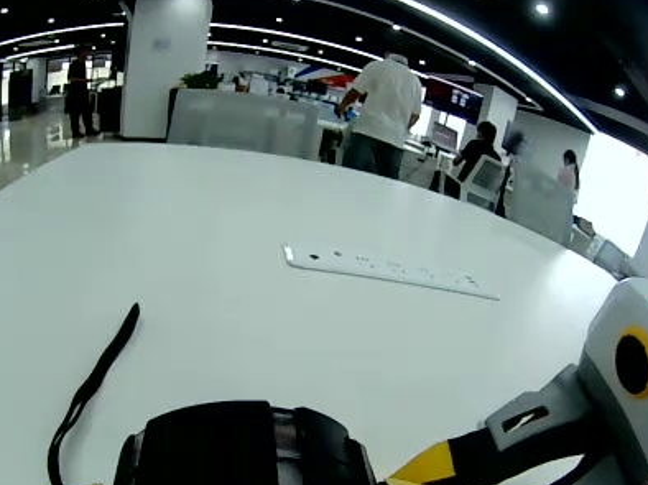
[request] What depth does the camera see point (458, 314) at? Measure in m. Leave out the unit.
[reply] 0.35
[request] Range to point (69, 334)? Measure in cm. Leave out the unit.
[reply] 18
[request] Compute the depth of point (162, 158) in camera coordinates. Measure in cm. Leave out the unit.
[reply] 64
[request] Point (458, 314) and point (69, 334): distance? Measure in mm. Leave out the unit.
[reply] 360
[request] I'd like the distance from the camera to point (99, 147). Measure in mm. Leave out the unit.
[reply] 677
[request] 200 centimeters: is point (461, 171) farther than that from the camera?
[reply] yes
